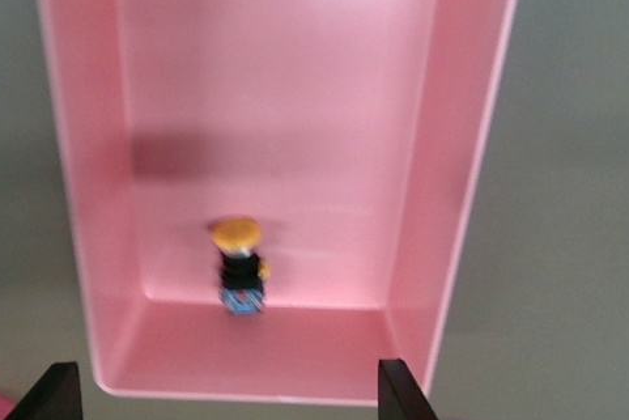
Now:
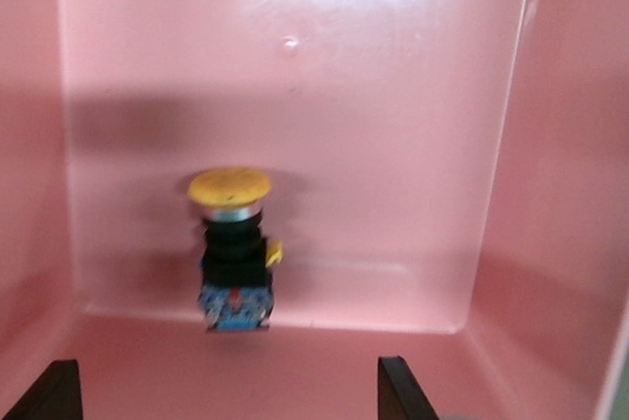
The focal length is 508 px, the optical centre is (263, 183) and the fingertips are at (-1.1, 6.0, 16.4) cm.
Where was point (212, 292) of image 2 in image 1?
[226, 291]
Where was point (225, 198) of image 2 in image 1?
[233, 243]
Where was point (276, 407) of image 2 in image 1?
[268, 358]
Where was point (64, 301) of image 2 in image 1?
[138, 294]
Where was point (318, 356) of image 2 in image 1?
[295, 326]
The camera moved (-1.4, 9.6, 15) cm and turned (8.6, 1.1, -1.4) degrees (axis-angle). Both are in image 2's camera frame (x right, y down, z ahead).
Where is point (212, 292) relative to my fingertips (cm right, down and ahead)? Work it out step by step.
Match in image 1: (226, 291)
Lens distortion: small
With the camera's turn undone = (226, 291) rotated by (-8.6, -1.1, 1.4) degrees = (211, 373)
Disparity in y = 373 - 292 = 81 px
Pixels from centre = 373 - 183 = 190 px
Depth = (focal length * move down - pixels from centre * move ahead) / disparity = (508 * 9.6 - 190 * 15) / 81 = (4876.8 - 2850) / 81 = 2026.8 / 81 = 25.0 cm
Right of the camera = (x - centre x) * depth / focal length = (212 - 263) * 25.0 / 508 = -2.5 cm
Down from the camera = (y - centre y) * depth / focal length = (292 - 183) * 25.0 / 508 = 5.4 cm
Offset = (right, down, depth) - fingertips = (-2.5, 5.4, 25.0) - (-1.1, 6.0, 16.4) = (-1.4, -0.6, 8.6) cm
Between the fingers? no
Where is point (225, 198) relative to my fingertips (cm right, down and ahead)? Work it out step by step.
Match in image 1: (233, 243)
Lens distortion: small
With the camera's turn undone = (233, 243) rotated by (-8.6, -1.1, 1.4) degrees = (220, 322)
Disparity in y = 322 - 198 = 124 px
Pixels from centre = 322 - 183 = 139 px
Depth = (focal length * move down - pixels from centre * move ahead) / disparity = (508 * 9.6 - 139 * 15) / 124 = (4876.8 - 2085) / 124 = 2791.8 / 124 = 22.5 cm
Right of the camera = (x - centre x) * depth / focal length = (225 - 263) * 22.5 / 508 = -1.7 cm
Down from the camera = (y - centre y) * depth / focal length = (198 - 183) * 22.5 / 508 = 0.7 cm
Offset = (right, down, depth) - fingertips = (-1.7, 0.7, 22.5) - (-1.1, 6.0, 16.4) = (-0.6, -5.3, 6.1) cm
Between the fingers? no
